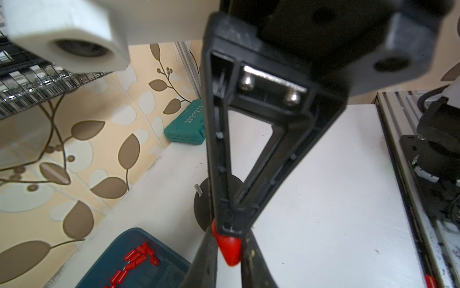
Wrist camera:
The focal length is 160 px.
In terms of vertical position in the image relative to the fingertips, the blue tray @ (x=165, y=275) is further down.
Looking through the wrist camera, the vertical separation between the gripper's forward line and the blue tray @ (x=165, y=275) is 28.2 cm down.
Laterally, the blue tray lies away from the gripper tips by 13.1 cm to the left.
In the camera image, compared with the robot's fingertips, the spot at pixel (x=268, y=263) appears lower.
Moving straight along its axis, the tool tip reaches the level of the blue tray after 11.4 cm.
